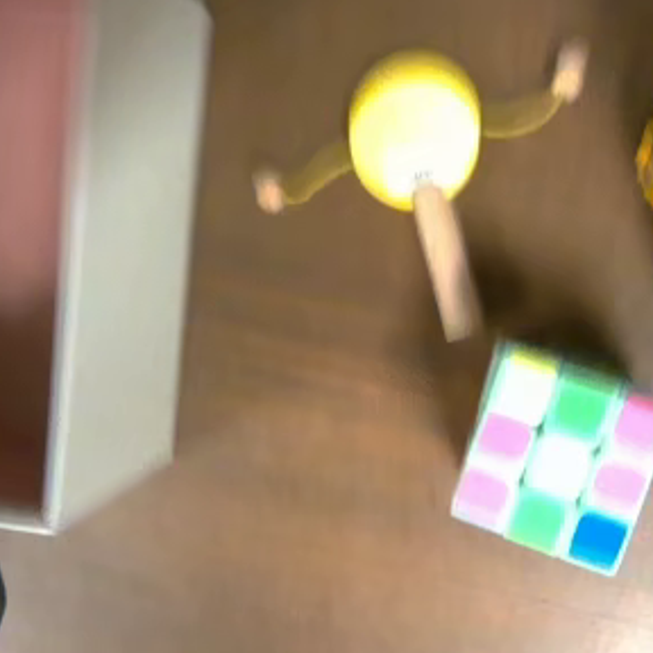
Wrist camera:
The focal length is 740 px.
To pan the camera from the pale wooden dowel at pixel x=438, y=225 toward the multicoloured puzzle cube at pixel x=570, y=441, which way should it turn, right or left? Right.
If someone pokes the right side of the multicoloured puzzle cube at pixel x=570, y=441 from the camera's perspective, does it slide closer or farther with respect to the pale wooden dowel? Closer.
